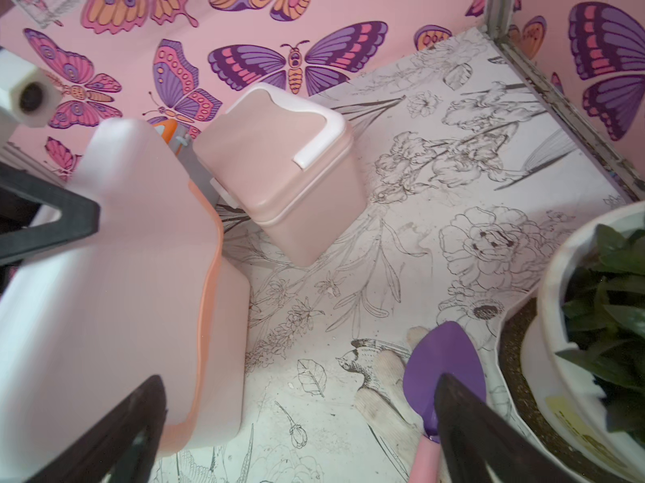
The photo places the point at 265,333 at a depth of 38.3 cm.
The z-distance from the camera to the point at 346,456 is 29.1 cm.
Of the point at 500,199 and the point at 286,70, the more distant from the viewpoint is the point at 286,70.
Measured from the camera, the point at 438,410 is 9.9 cm away.
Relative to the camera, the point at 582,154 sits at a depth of 37.0 cm.
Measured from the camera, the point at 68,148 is 69.6 cm away.
